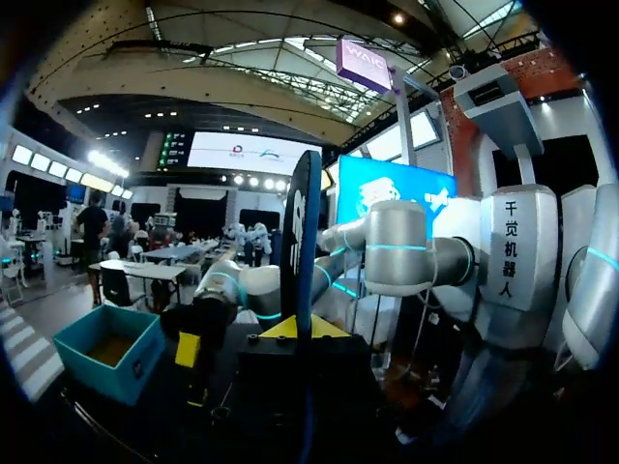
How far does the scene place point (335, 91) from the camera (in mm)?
4551

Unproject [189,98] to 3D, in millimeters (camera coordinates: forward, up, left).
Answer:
(3897, 3762, 3218)

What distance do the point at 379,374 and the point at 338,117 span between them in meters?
6.382

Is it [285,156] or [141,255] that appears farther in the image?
[285,156]

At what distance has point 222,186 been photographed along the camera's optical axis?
5968mm

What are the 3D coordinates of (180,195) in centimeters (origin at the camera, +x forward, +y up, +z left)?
(559.9, 132.5, 411.1)

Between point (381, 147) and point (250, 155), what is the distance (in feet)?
14.343

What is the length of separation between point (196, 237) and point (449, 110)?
668.2cm

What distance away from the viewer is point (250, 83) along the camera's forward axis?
4.464m

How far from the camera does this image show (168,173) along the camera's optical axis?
538.5 centimetres

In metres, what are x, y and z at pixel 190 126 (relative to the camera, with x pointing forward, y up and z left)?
(5.284, 3.702, 3.937)

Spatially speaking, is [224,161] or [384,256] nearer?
[384,256]

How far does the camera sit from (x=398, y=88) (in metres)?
1.688

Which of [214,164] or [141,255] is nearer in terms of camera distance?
[141,255]

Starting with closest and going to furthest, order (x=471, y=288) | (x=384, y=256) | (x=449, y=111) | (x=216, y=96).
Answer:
(x=384, y=256)
(x=471, y=288)
(x=449, y=111)
(x=216, y=96)

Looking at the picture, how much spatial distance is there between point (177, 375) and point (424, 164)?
126.22 inches

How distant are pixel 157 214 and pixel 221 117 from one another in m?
3.606

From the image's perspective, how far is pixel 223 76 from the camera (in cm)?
409.4

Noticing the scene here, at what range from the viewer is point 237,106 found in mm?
4739

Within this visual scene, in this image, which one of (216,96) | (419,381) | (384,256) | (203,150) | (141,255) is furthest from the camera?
(203,150)

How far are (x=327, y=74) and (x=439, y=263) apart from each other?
592.7 centimetres

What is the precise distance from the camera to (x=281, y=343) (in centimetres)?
7.7

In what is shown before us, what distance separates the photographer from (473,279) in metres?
0.385
